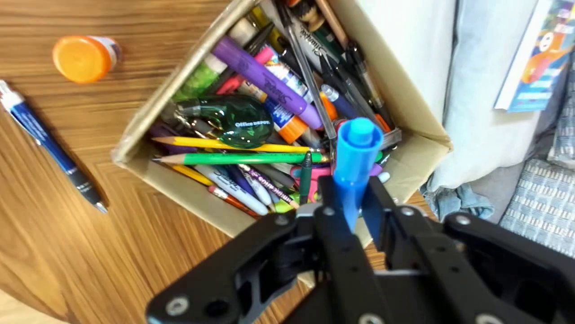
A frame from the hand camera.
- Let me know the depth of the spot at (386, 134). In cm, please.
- 35.5 cm
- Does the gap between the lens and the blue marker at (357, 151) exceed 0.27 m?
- no
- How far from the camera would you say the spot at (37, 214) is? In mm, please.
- 315 mm
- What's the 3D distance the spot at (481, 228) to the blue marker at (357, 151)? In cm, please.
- 5.2 cm
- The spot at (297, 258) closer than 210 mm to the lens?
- yes
